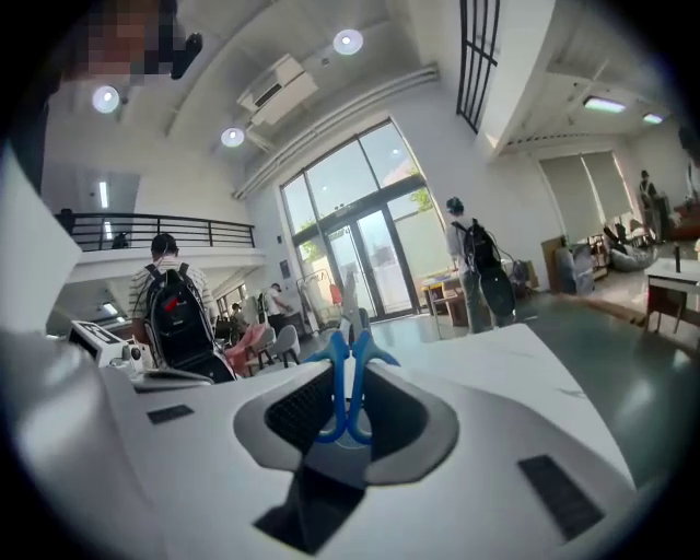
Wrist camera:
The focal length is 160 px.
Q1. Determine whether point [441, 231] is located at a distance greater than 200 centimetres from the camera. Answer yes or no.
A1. Yes

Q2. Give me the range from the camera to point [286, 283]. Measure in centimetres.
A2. 428.3 centimetres or so.

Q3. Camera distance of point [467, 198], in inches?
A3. Close to 96.6 inches.

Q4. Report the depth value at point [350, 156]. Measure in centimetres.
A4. It's 353.3 centimetres away.

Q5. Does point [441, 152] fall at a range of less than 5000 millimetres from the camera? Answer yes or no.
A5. Yes

